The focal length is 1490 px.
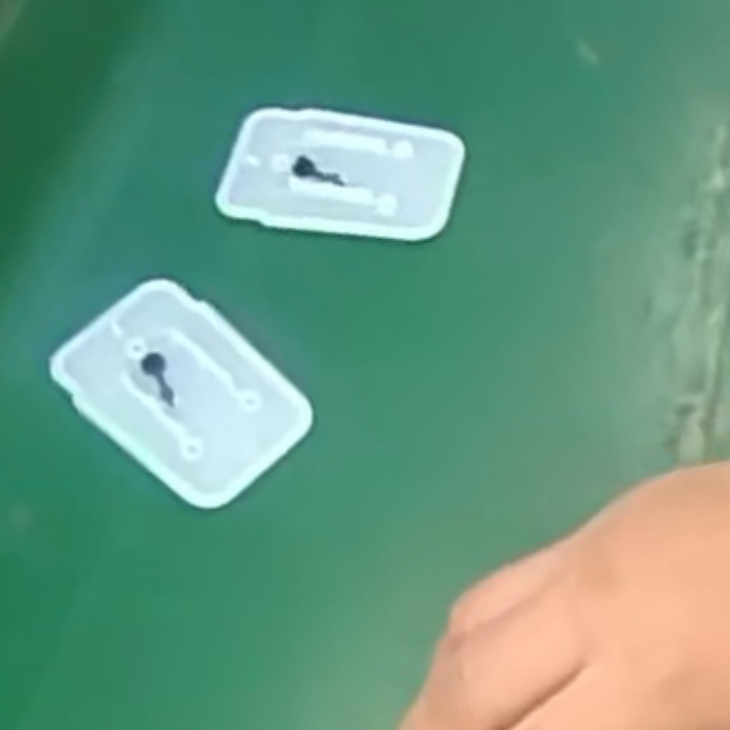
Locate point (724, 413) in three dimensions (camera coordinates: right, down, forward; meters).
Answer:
(0.098, 0.013, 0.401)

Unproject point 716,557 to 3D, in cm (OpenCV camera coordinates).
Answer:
(6.8, 3.7, 28.5)

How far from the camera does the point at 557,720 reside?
28.2 cm

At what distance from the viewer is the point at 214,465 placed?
1.306ft

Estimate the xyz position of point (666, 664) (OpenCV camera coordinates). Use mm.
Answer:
(56, 55, 274)

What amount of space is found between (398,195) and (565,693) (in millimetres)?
193

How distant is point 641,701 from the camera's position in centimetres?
27.3

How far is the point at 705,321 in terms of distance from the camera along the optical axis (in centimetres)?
41.0

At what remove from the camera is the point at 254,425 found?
0.405 meters

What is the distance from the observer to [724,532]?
290mm

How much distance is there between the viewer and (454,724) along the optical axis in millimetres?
309

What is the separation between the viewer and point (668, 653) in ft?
0.900

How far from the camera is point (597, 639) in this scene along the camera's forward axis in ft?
0.934
